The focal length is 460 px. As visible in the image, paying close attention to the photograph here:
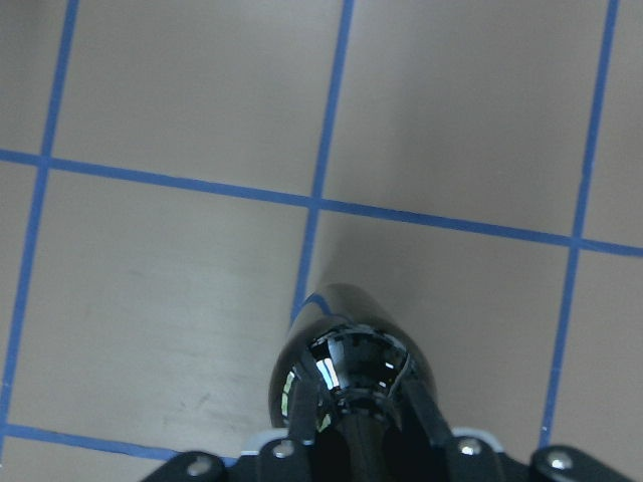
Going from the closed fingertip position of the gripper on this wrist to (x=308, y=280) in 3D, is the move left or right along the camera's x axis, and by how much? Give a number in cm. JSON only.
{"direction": "left", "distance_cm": 2.7}

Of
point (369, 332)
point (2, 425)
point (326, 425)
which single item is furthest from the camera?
point (2, 425)

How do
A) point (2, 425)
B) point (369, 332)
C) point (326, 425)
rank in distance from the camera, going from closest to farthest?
point (326, 425)
point (369, 332)
point (2, 425)

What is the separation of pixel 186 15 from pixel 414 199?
26.0cm

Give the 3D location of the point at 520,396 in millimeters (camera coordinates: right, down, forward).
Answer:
(178, 143, 424)

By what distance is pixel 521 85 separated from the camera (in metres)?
0.42

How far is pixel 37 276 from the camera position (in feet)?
1.33

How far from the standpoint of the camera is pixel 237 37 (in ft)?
1.35

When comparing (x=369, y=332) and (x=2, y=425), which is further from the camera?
(x=2, y=425)

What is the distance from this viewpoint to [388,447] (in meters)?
0.14

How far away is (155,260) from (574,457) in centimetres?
37.0

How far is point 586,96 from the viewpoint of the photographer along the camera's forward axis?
425mm

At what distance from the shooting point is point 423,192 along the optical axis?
41.9 centimetres

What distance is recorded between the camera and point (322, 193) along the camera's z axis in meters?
0.42

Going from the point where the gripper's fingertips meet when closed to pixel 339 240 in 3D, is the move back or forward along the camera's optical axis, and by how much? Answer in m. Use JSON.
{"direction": "forward", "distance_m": 0.256}

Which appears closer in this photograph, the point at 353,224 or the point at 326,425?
the point at 326,425

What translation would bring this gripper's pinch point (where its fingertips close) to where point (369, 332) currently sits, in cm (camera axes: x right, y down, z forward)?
(0.6, -1.9, 3.6)

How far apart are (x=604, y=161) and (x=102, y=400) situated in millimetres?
501

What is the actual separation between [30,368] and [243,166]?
0.26 meters

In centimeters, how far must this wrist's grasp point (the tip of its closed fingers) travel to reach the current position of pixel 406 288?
26.7

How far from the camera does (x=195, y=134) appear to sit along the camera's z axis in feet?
1.35

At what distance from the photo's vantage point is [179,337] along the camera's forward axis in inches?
16.19

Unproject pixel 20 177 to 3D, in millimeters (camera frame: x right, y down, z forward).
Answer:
(-267, -55, 405)

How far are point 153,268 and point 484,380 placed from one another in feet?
1.03

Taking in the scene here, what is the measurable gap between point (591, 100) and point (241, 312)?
0.37 metres

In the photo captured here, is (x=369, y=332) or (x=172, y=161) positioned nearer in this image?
(x=369, y=332)

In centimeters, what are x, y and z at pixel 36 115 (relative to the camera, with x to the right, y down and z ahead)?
(-25.3, -10.9, 40.6)
